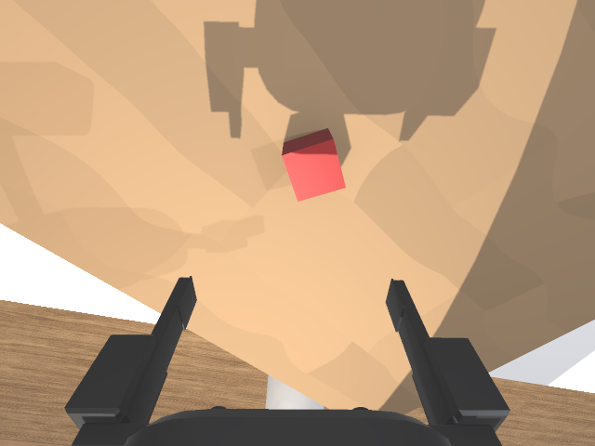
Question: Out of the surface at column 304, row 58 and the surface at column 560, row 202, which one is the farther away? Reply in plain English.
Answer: The surface at column 560, row 202 sits farther back.

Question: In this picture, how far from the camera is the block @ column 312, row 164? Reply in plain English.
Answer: It's about 7.0 inches away.

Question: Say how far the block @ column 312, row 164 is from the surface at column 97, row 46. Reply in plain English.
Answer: Roughly 5.8 inches.

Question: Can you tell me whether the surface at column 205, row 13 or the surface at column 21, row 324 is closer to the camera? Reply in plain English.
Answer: The surface at column 205, row 13 is closer.

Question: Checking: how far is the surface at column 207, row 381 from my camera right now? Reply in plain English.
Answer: 64.8 inches.

